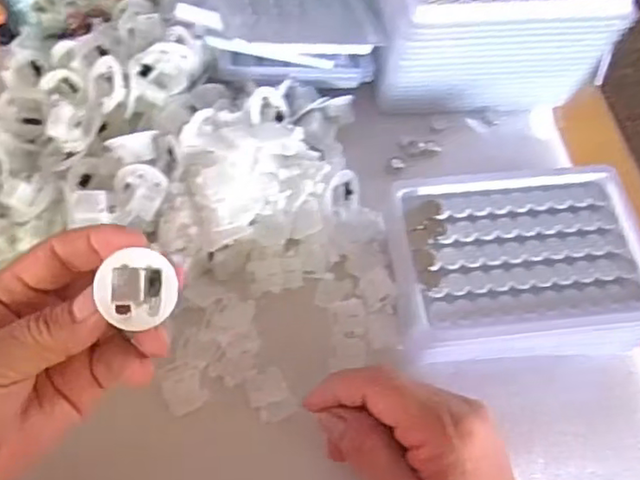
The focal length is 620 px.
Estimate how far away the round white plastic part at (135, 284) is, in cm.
25.2
